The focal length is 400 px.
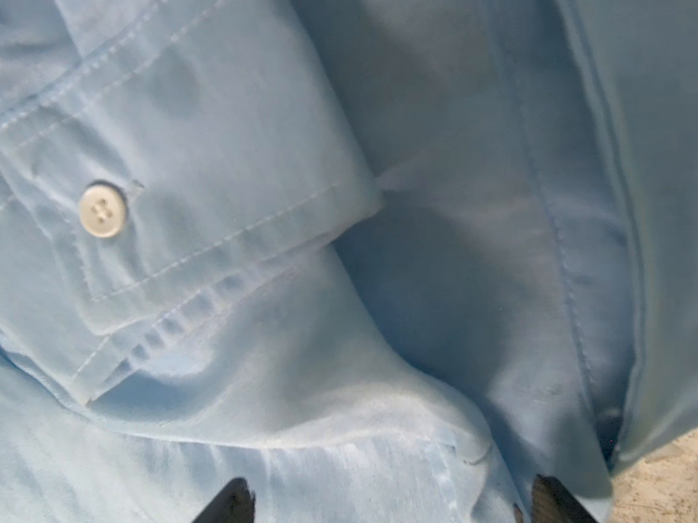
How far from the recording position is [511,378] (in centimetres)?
9.8

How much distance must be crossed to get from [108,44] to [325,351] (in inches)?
3.04

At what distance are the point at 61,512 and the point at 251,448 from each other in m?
0.095

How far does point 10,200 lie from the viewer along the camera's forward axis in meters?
0.107

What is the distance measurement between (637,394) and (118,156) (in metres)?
0.125

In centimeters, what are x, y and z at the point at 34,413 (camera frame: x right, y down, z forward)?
(-11.4, 5.2, 15.7)

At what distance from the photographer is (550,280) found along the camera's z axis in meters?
0.089

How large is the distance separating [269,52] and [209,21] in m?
0.013

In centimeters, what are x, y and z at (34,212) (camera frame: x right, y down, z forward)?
(-7.5, -1.1, 10.5)

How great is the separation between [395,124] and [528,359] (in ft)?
0.204

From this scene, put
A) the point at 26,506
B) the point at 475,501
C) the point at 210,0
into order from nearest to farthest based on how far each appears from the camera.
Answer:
the point at 210,0
the point at 475,501
the point at 26,506

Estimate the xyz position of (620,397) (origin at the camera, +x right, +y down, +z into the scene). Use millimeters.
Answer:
(66, 31, 90)

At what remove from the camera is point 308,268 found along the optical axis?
0.323ft

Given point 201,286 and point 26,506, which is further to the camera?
point 26,506

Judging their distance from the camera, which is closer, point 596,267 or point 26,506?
point 596,267

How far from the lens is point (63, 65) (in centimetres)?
9.2

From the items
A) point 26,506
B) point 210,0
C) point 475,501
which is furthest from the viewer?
point 26,506

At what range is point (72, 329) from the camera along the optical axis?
115 mm

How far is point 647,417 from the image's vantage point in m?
0.085

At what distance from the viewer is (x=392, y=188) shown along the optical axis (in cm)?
9.4

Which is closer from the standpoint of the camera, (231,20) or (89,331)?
(231,20)

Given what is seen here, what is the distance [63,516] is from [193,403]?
4.02 inches

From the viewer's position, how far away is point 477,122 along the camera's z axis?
0.084 m
